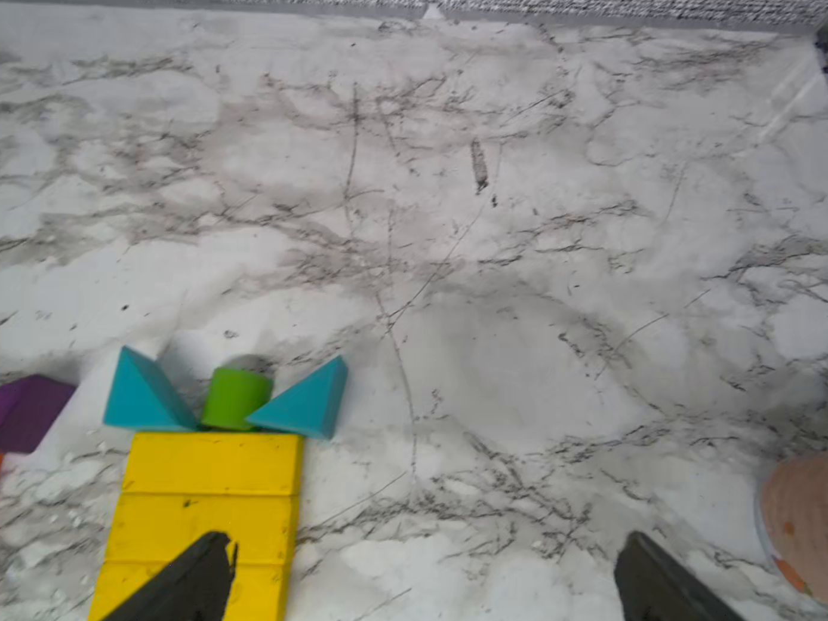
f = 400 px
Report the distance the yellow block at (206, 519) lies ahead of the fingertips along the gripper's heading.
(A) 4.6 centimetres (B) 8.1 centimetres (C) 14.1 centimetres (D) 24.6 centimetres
(B)
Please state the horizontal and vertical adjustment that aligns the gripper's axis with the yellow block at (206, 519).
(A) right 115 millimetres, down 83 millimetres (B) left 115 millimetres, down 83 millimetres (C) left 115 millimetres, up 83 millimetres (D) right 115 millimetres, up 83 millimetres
(B)
